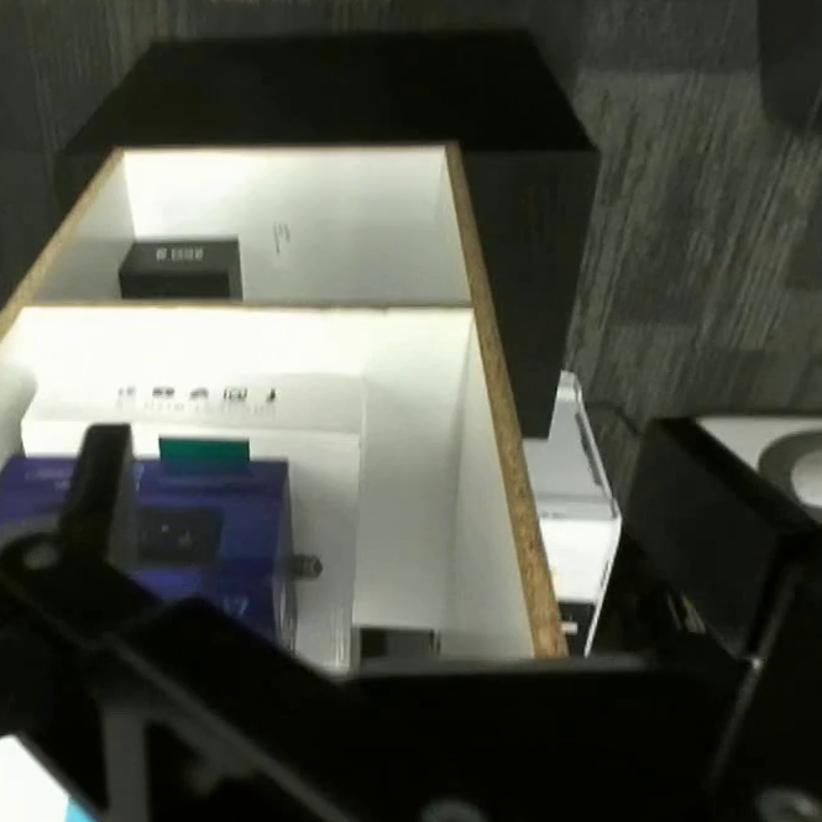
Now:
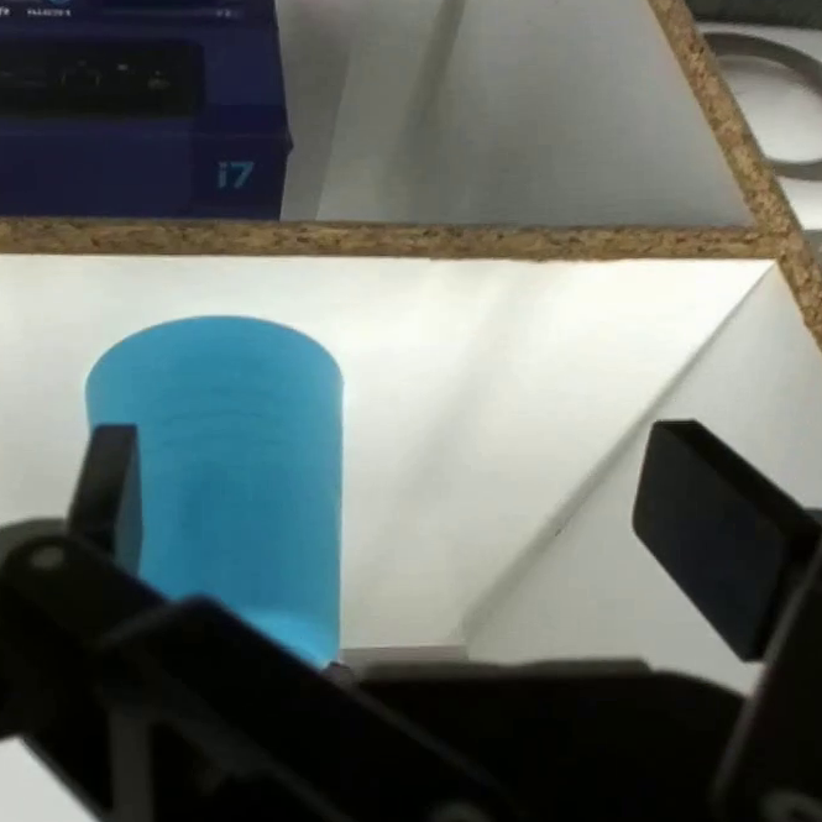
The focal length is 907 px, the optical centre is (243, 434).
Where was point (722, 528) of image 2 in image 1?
on the gripper
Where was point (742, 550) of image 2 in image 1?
on the gripper
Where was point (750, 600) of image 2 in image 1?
on the gripper
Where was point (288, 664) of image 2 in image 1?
on the gripper
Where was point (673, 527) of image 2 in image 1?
on the gripper
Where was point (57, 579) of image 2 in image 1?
on the gripper
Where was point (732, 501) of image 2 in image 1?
on the gripper
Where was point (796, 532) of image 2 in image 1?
on the gripper
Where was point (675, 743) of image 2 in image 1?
on the gripper
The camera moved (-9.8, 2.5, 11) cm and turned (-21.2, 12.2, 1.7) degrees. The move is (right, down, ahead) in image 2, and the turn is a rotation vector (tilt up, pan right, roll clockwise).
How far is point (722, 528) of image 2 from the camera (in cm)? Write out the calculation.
In image 1: it moves with the camera, so can't triangulate
Estimated depth ≈ 13.7 cm
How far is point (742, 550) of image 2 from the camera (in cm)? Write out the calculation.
In image 1: it moves with the camera, so can't triangulate
Estimated depth ≈ 13.3 cm
